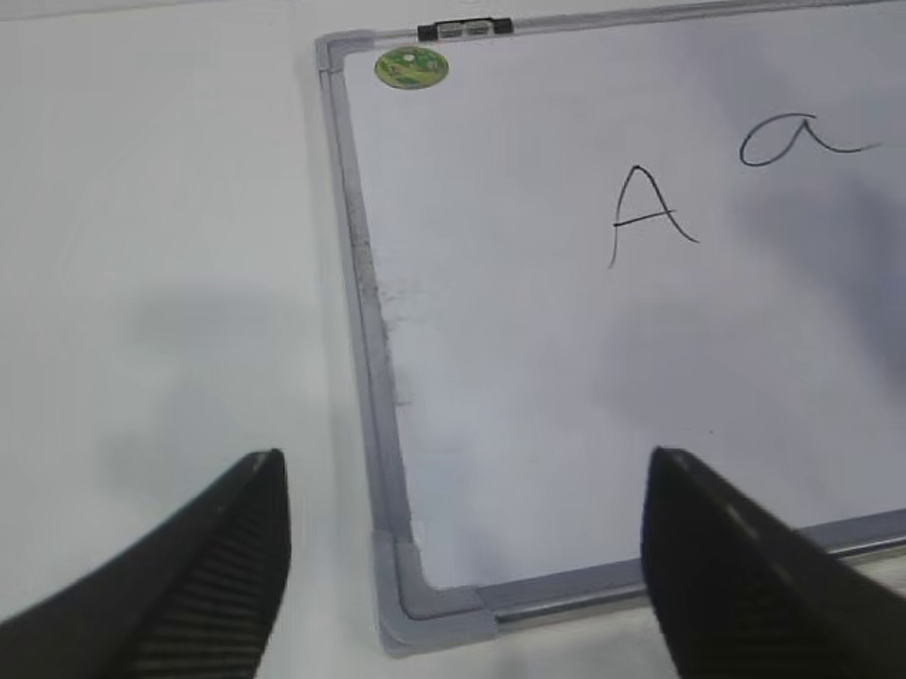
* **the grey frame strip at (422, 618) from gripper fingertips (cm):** 18.6
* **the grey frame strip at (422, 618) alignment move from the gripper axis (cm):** 1.6 to the left / 14.3 down
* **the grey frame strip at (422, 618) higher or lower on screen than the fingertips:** lower
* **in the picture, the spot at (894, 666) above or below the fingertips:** below
